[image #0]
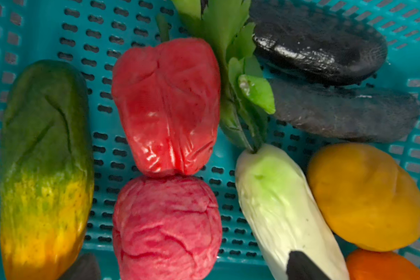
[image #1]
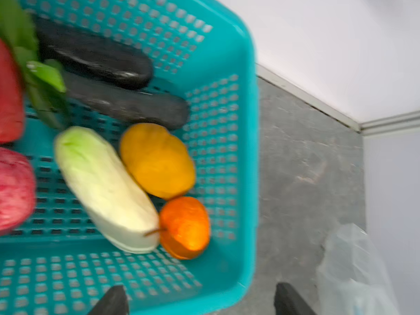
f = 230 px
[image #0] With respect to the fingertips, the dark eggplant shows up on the right side of the frame.
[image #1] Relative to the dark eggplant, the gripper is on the right.
